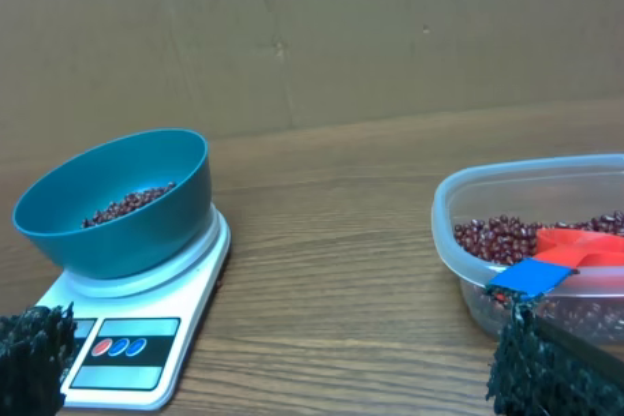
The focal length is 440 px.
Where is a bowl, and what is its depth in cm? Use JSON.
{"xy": [115, 250], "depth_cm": 32.5}
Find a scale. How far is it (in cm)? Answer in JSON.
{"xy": [138, 313], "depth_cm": 34.1}
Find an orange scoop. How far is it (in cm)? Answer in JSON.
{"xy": [570, 247], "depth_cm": 25.5}
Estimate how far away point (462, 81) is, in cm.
56.7
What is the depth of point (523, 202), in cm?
32.3
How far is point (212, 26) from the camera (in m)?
0.600
